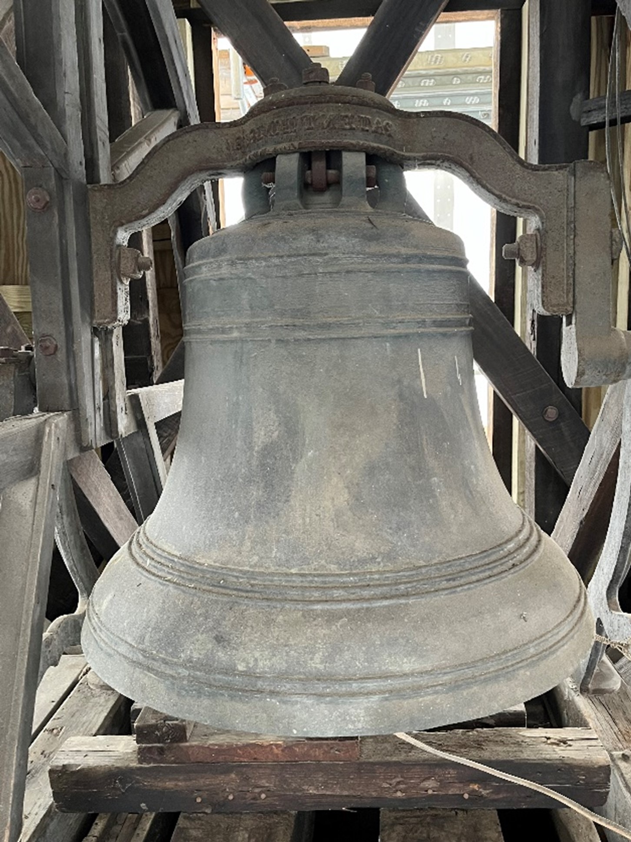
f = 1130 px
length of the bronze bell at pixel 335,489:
0.87 metres
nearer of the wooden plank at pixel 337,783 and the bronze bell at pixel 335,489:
the bronze bell
